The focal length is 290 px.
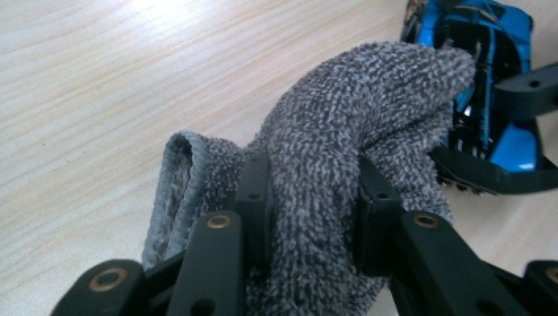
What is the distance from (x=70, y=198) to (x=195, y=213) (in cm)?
7.3

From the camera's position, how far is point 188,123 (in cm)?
14.0

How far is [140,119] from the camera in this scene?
0.14m

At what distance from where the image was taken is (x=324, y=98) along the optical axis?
7.7 cm

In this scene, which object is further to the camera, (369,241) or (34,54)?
(34,54)

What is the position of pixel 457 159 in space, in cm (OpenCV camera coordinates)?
(7.1, 0.1, 11.2)

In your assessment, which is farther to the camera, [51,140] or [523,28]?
[523,28]

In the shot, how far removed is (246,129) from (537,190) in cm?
12.4

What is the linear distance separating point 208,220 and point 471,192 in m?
0.14

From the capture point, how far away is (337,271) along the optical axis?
62mm

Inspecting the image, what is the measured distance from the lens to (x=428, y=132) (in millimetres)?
87

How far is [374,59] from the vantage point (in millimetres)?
82

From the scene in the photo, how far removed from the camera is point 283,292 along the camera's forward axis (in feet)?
0.20

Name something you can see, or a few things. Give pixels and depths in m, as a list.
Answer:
- bunched grey knitted cloth (342, 132): 0.074 m

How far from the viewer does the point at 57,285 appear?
0.11 meters

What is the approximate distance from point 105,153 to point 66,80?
0.05 m

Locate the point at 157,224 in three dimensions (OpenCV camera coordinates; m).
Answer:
(-0.041, 0.023, 0.097)

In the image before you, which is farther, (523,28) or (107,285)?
(523,28)
